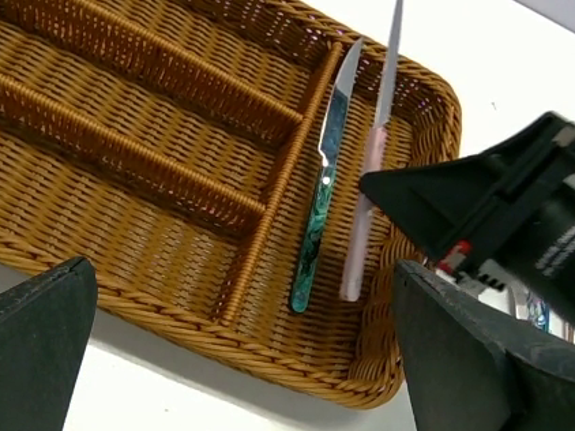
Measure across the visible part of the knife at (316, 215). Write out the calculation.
Actual size ≈ 21.7 cm
Opposite edges: (297, 311), (349, 50)
Apparent size = √((349 - 297)² + (311 - 50)²) = 266 px
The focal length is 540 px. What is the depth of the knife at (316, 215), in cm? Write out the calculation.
Distance = focal length · actual size / apparent size = 540 · 21.7 / 266 = 44.1 cm
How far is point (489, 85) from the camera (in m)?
0.571
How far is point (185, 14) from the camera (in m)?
0.473
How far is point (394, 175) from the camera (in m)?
0.324
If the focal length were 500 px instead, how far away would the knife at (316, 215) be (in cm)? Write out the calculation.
Distance = focal length · actual size / apparent size = 500 · 21.7 / 266 = 40.8 cm
